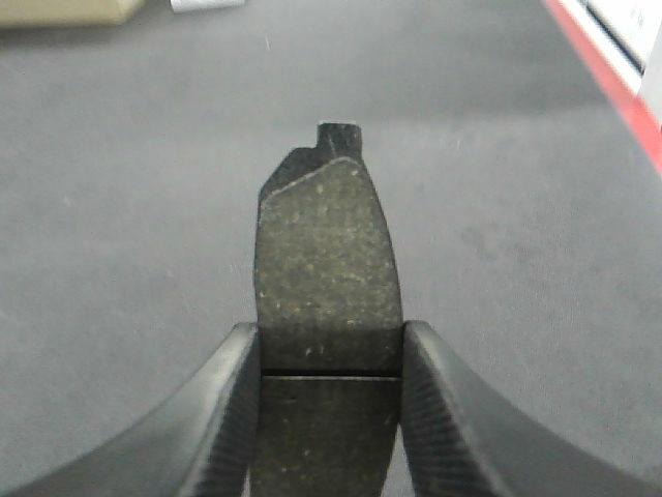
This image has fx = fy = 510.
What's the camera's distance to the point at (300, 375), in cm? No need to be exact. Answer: 12
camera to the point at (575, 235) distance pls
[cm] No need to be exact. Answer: 45
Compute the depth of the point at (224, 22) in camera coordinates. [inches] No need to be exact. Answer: 36
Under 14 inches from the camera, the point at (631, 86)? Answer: no
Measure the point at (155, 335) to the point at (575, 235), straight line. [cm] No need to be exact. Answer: 37
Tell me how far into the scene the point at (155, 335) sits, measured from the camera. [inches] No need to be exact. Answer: 16
